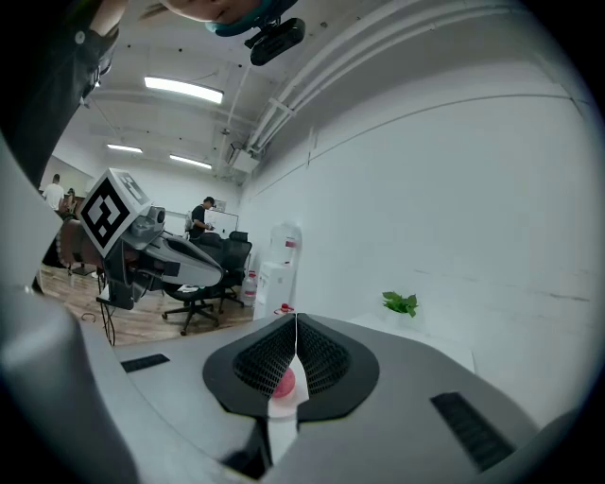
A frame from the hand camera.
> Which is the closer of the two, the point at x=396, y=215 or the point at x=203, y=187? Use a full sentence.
Comparing how far the point at x=396, y=215 and the point at x=203, y=187 are from the camera, the nearer is the point at x=396, y=215.
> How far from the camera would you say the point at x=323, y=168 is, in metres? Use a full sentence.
The distance between the lens and the point at x=323, y=168 is 1.35 meters.
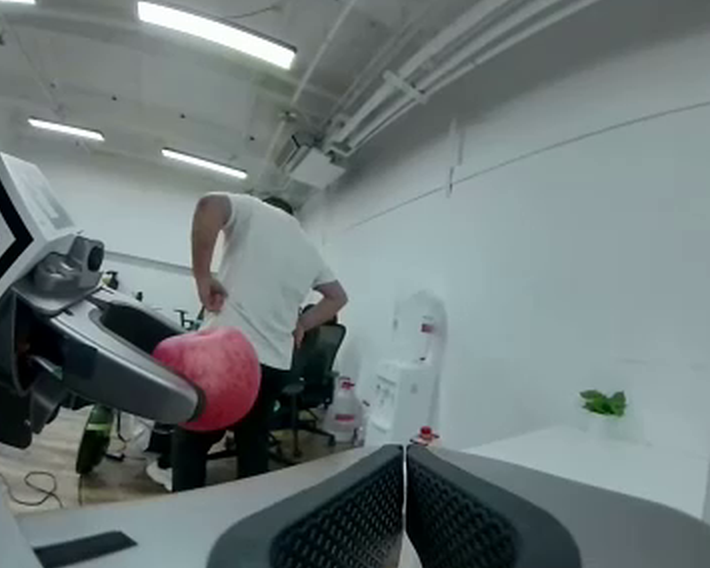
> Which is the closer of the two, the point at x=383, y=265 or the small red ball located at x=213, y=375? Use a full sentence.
Comparing how far the point at x=383, y=265 and the small red ball located at x=213, y=375 are from the camera, the nearer is the small red ball located at x=213, y=375.
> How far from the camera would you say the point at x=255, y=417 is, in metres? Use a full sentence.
The distance between the lens and the point at x=255, y=417 is 1.18 meters.
